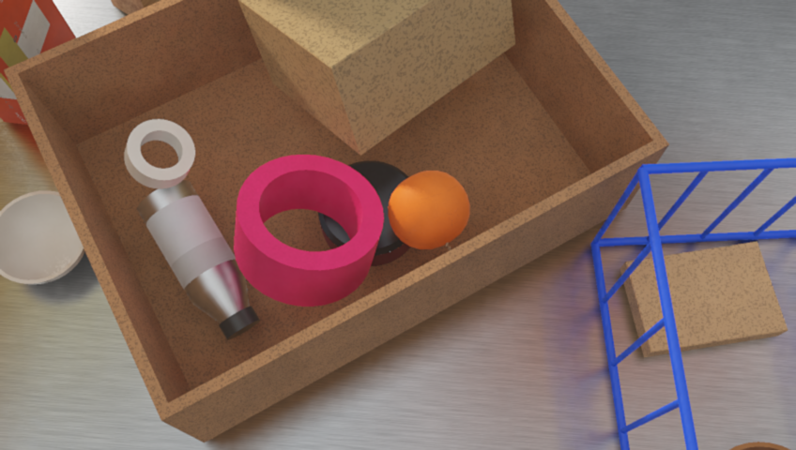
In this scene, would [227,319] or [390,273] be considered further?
[390,273]

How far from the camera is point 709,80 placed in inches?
29.16

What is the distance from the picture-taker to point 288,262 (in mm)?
551

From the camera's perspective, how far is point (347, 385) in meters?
0.637

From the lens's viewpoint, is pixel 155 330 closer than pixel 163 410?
No

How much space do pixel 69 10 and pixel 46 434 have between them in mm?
400

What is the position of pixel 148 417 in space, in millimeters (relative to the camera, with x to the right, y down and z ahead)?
(-196, 151, 627)

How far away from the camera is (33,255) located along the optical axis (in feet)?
2.209

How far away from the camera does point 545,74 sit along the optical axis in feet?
2.264

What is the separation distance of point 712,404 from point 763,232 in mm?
156

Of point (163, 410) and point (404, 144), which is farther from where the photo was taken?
point (404, 144)

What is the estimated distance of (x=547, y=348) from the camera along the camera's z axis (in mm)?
648

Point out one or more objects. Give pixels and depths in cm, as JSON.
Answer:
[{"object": "bottle", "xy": [199, 256], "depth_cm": 62.0}, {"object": "box", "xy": [707, 298], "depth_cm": 64.2}]

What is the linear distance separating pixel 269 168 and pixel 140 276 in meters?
0.162

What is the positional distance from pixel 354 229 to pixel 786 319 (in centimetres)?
36.2

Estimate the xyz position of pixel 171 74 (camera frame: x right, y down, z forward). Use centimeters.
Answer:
(-19.8, -13.2, 69.9)

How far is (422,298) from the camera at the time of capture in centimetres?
59.1

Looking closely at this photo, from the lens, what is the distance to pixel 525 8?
26.24 inches
